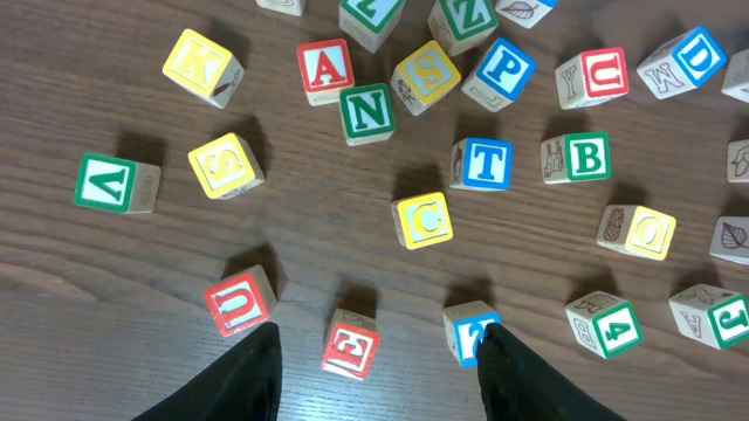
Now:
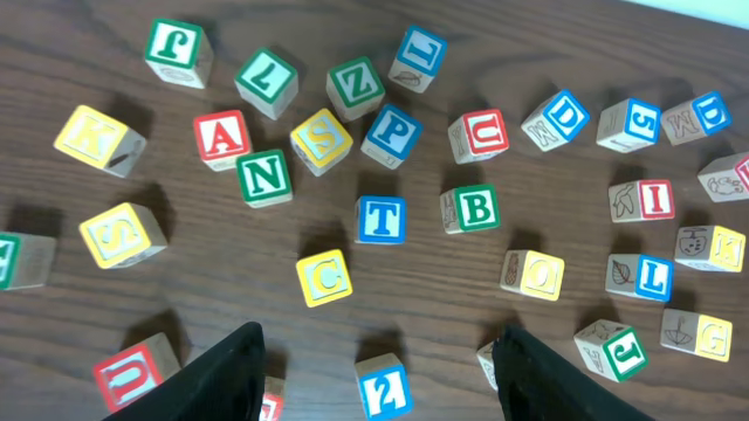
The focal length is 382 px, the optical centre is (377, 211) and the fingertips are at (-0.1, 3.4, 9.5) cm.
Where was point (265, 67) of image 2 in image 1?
out of view
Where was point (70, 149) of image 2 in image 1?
[177, 75]
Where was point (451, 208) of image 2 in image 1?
[556, 156]
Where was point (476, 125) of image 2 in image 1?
[595, 65]
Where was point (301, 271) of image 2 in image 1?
[402, 212]
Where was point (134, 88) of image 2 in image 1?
[230, 13]
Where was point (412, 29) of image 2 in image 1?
out of view
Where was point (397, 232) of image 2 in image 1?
[501, 177]
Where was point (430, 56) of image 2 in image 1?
out of view
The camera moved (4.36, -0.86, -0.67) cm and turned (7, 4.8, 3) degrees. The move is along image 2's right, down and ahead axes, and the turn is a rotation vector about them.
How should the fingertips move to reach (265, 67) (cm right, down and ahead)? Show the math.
Match in image 1: out of view, so can't triangulate
Estimated depth ≈ 24.5 cm
Right of the camera = (x − centre x) × depth ÷ focal length = (265 − 377) × 24.5 ÷ 382 = -7.2 cm
Down from the camera = (y − centre y) × depth ÷ focal length = (67 − 211) × 24.5 ÷ 382 = -9.2 cm
Offset = (right, down, depth) − fingertips = (-7.2, -9.2, 24.5) − (-0.1, 3.4, 9.5) = (-7.1, -12.6, 15.0) cm
Between the fingers? no
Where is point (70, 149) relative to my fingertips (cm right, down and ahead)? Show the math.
Match in image 1: (177, 75)
Lens distortion: small
With the camera's turn undone = (177, 75) rotated by (-7, -4.8, -3) degrees = (136, 132)
Parallax in x = 136 − 70 = 66 px
Pixels from centre = 136 − 377 = -241 px
Depth = (focal length × move right − pixels from centre × move ahead) ÷ parallax = (382 × 4.36 − (-241) × (-0.67)) ÷ 66 = (1665.52 − 161.47) ÷ 66 = 1504.05 ÷ 66 = 22.8 cm
Right of the camera ≈ -18.6 cm
Down from the camera ≈ -3.8 cm
Offset = (right, down, depth) − fingertips = (-18.6, -3.8, 22.8) − (-0.1, 3.4, 9.5) = (-18.5, -7.2, 13.3) cm
Between the fingers? no
